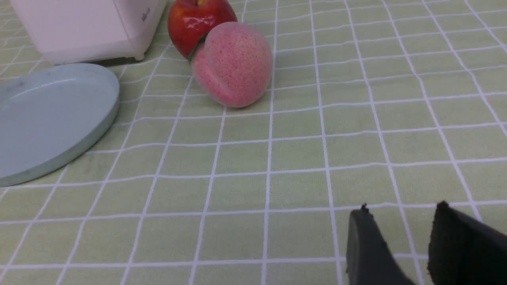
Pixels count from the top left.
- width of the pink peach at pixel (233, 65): 7.0cm.
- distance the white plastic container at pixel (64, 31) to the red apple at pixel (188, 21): 14.8cm.
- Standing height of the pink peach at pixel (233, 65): 7.4cm.
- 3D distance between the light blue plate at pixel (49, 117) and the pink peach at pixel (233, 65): 22.3cm.
